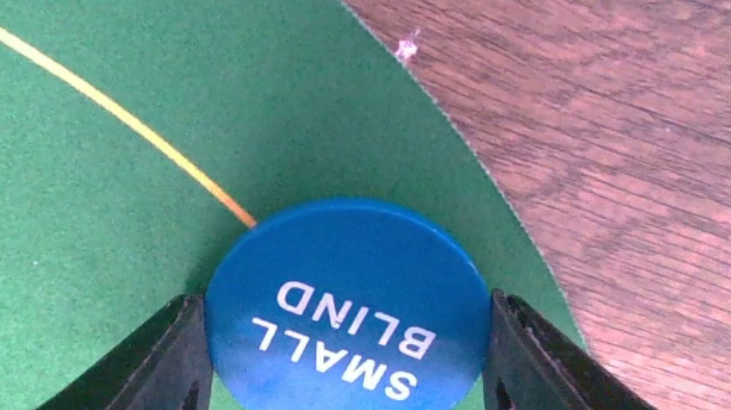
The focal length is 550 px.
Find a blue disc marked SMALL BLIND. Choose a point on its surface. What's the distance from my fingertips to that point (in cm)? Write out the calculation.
Where the fingertips would meet: pixel (347, 328), depth ≈ 9.5 cm
Blue disc marked SMALL BLIND: pixel (349, 277), depth ≈ 8.6 cm
Ahead = object depth − fingertip depth = 8.6 − 9.5 = -0.9 cm
Right of the fingertips ≈ 0.0 cm
Down from the fingertips ≈ -1.1 cm
Straight-line distance = √(ahead² + right² + down²) = √((-0.9)² + 0.0² + (-1.1)²) = 1.4 cm
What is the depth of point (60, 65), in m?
0.084
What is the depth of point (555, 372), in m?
0.064
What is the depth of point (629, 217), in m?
0.099
